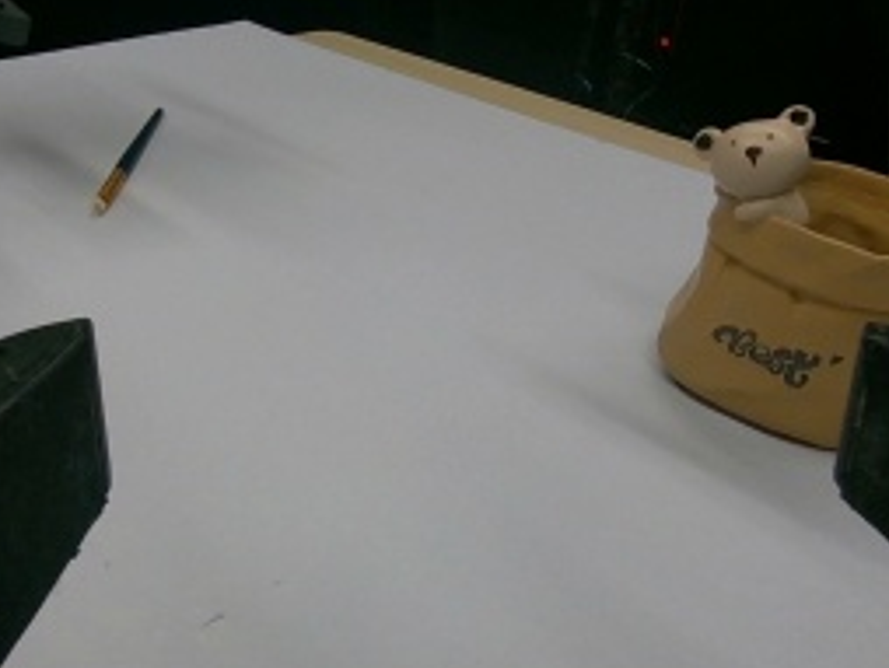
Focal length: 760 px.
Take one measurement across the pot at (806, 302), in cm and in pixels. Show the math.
Real size: about 9.7 cm
Edge pixels: (707, 399), (854, 169)
Apparent size = sqrt((854 - 707)^2 + (399 - 169)^2) = 273 px
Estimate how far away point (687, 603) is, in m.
0.206
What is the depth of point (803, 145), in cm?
22.8
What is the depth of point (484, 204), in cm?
40.9
